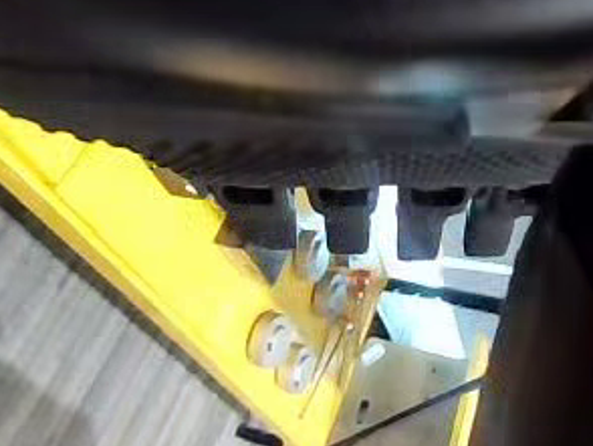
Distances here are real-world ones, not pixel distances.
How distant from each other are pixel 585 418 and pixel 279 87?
3.9 cm

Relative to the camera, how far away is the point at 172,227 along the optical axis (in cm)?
80.5

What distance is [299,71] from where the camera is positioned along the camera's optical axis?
0.053 meters

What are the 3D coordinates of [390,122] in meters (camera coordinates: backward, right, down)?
(-0.058, 0.009, -0.009)

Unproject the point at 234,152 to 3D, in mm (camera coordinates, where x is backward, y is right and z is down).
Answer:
(-74, -7, -8)

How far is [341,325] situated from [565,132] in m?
1.127

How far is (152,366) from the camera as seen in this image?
114.4cm

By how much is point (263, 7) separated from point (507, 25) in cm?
1.9

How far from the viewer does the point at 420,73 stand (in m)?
0.051

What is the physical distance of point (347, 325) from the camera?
1176 mm

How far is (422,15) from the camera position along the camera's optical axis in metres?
0.047

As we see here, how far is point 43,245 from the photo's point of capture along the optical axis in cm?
90.3

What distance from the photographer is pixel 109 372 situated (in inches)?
41.24

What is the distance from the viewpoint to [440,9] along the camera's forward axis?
47 millimetres

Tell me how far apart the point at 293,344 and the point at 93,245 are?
0.443 m

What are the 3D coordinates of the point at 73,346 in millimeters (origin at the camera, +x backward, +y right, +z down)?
(-969, -344, 194)

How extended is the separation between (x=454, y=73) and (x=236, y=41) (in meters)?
0.018

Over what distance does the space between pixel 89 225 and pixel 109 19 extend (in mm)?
681
